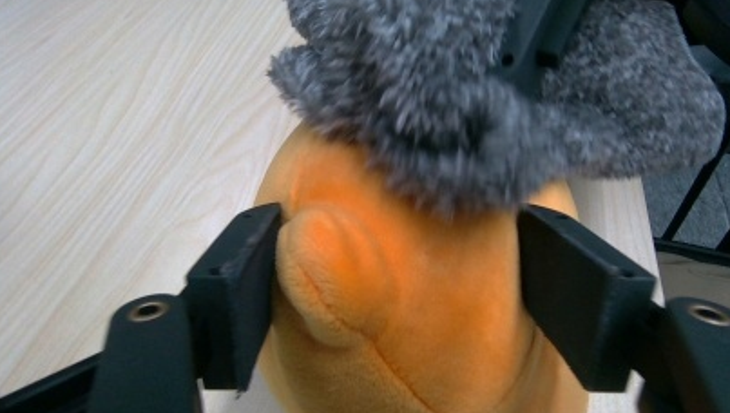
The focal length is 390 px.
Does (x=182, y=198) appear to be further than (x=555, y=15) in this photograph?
Yes

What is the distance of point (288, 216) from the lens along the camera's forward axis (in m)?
0.092

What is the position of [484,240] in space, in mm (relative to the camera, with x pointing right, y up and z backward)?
(26, -7, -86)

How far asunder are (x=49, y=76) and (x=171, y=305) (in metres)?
0.364

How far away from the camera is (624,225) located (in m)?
0.206

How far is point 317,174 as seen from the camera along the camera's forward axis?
0.090m

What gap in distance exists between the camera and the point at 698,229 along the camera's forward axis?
3.020 ft

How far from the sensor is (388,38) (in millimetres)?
93

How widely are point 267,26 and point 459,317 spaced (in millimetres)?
335

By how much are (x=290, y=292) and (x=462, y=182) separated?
0.134 feet

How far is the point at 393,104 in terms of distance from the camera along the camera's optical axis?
0.306 ft

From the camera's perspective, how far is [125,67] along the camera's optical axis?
32.0 centimetres

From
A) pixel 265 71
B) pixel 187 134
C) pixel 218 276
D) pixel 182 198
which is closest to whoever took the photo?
pixel 218 276

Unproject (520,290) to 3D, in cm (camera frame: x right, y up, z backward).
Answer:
(3.6, -2.0, -9.1)

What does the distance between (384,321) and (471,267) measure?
22 mm

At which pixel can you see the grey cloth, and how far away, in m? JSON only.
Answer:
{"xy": [451, 104], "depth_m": 0.089}

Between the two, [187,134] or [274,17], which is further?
[274,17]

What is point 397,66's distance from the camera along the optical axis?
0.299ft
